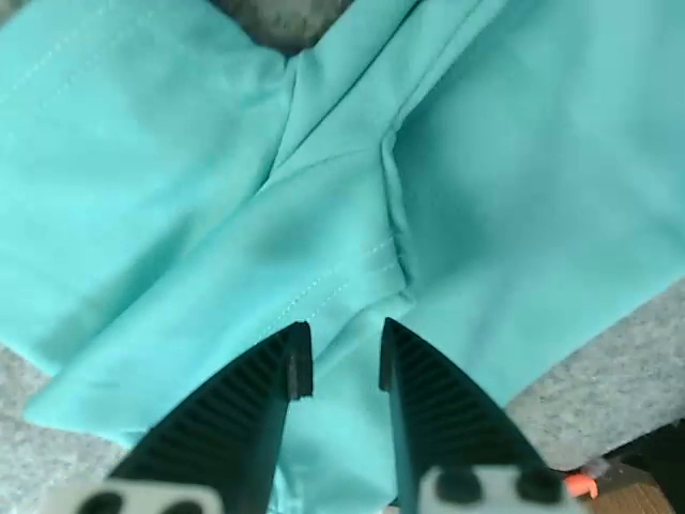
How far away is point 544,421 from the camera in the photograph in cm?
22.3

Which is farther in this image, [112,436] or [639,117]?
[112,436]

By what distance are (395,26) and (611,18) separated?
0.183 ft

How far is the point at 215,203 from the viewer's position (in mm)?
142

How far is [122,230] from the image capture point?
0.144 metres

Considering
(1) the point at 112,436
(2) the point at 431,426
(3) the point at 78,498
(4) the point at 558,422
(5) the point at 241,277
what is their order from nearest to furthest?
(3) the point at 78,498 → (2) the point at 431,426 → (5) the point at 241,277 → (1) the point at 112,436 → (4) the point at 558,422

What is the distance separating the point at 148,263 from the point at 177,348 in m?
0.028

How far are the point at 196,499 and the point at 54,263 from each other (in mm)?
107

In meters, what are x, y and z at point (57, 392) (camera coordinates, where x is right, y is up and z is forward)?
(-0.088, -0.041, 0.150)

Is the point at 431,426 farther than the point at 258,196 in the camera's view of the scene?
No

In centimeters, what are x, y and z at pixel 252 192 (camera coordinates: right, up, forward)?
(-2.6, 1.9, 14.1)

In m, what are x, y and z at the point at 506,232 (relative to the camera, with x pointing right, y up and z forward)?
(0.055, 0.008, 0.159)

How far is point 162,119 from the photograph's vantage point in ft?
0.415

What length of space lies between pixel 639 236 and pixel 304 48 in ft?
0.407

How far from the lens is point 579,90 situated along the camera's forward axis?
5.22 inches

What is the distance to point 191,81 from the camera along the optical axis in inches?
4.80

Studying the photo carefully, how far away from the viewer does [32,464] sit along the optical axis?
0.672 feet

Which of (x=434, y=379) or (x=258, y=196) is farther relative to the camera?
(x=258, y=196)

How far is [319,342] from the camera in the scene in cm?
16.5

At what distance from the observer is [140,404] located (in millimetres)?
161

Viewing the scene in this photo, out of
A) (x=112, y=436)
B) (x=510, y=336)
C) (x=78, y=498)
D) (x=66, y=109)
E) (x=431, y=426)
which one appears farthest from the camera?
(x=510, y=336)

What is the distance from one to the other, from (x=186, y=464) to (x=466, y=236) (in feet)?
0.356

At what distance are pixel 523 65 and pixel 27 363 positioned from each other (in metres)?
0.187
